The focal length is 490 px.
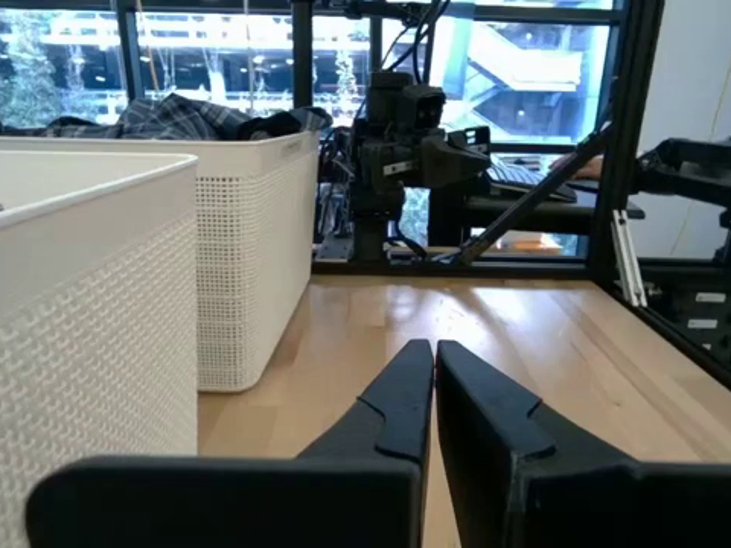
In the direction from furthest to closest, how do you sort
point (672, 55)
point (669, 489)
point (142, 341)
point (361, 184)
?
1. point (672, 55)
2. point (361, 184)
3. point (142, 341)
4. point (669, 489)

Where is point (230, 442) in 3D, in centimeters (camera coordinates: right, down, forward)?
(-10.5, 13.1, 38.3)

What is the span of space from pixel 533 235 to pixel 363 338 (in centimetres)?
53.2

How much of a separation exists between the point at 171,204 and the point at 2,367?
0.111 m

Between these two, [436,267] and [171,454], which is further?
[436,267]

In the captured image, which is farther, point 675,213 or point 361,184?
point 675,213

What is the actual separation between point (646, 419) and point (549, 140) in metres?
2.813

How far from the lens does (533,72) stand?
283.4 centimetres

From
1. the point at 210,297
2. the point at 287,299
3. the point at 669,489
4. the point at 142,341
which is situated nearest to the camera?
the point at 669,489

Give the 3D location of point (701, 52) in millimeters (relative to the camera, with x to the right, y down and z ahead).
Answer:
(1805, -1191, 2605)

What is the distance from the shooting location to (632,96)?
0.703 metres

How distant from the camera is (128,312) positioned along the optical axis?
7.80 inches

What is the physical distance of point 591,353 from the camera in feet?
1.773

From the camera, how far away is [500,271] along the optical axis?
2.594ft

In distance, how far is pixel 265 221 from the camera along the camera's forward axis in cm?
41.7

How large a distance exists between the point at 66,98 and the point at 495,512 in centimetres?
366.3

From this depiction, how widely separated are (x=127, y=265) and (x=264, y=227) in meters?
0.224

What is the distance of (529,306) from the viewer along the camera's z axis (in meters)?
0.672

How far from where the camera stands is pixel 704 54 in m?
2.603

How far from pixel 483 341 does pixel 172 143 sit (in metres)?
0.388

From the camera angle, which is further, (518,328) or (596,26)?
(596,26)

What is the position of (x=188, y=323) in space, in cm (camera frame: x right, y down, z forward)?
(-9.5, 2.6, 26.4)

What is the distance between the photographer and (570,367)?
1.680ft
